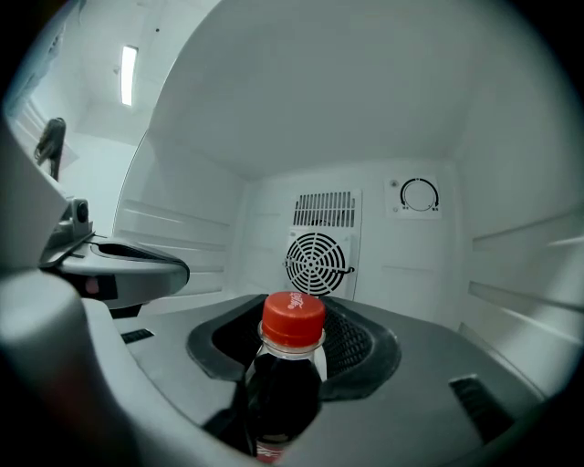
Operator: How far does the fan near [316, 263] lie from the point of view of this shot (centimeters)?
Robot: About 18.6 cm.
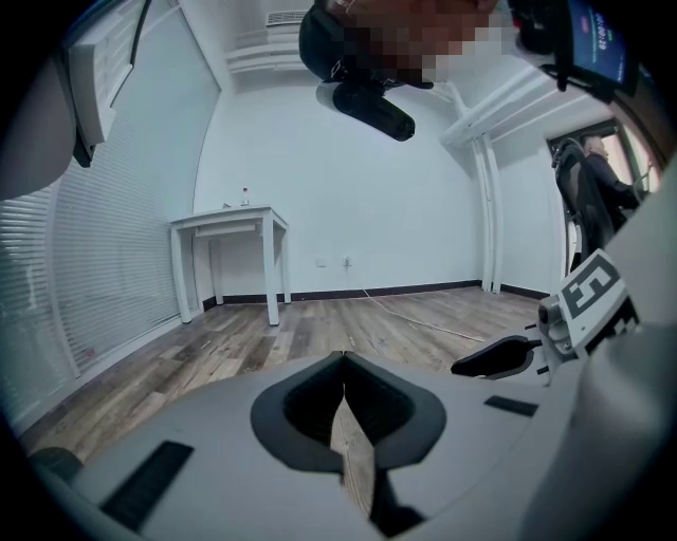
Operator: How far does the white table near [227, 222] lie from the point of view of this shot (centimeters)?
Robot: About 89.4 cm.
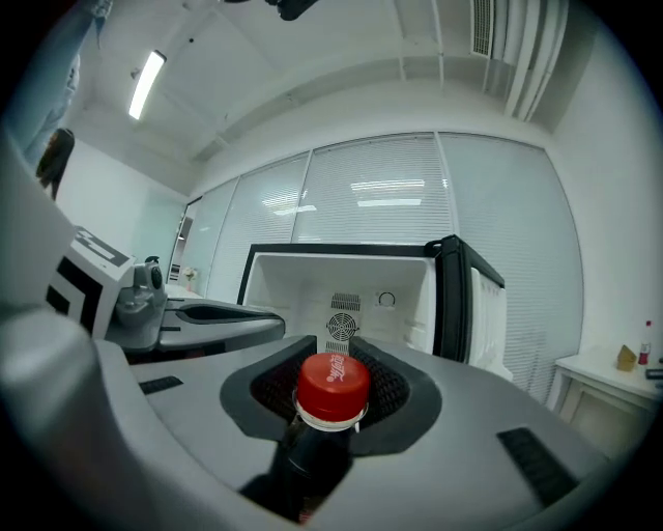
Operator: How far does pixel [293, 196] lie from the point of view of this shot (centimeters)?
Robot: About 126.6 cm.
